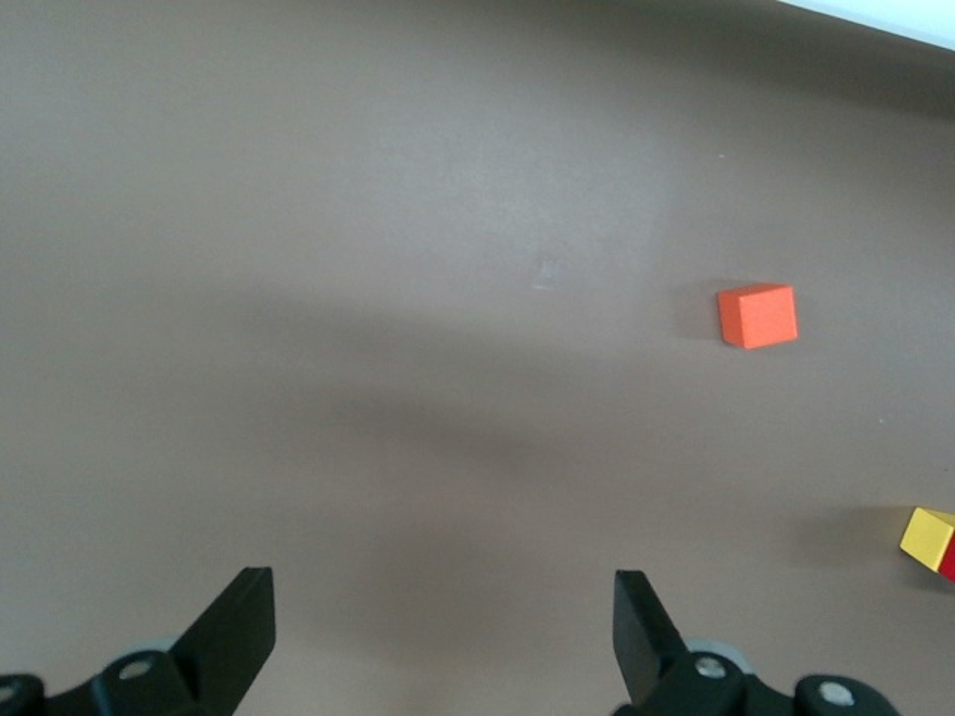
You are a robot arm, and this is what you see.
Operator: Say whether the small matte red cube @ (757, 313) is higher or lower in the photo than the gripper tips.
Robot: The small matte red cube @ (757, 313) is higher in the photo.
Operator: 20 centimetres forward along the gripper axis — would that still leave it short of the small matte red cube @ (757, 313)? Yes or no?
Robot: yes
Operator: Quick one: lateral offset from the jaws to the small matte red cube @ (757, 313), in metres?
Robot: 0.254 metres to the right, roughly.
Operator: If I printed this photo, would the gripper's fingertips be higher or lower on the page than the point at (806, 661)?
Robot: The gripper's fingertips are higher in the photo.
